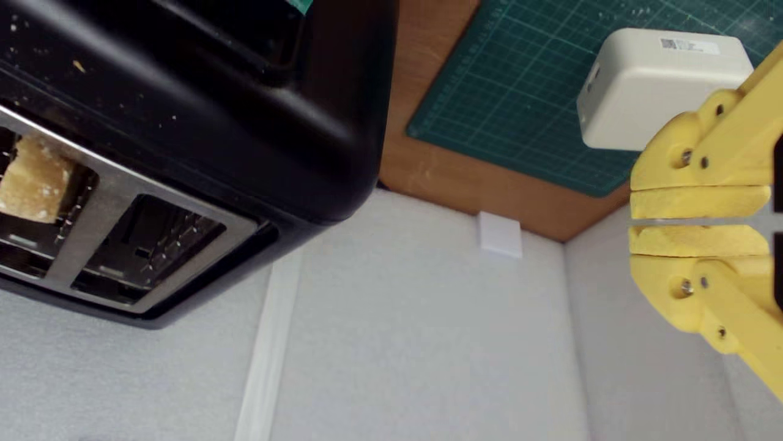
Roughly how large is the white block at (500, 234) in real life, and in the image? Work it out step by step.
True size ≈ 7.6 cm
Edges: (479, 229), (521, 240)
Apparent size = √((521 - 479)² + (240 - 229)²) = 43 px
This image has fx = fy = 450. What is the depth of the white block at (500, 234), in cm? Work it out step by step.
Distance = focal length · true size / apparent size = 450 · 7.6 / 43 = 79.5 cm
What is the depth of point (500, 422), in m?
0.621
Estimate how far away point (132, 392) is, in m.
0.494
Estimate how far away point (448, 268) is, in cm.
70.7
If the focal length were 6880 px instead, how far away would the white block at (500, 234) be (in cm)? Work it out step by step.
Distance = focal length · true size / apparent size = 6880 · 7.6 / 43 = 1216.0 cm
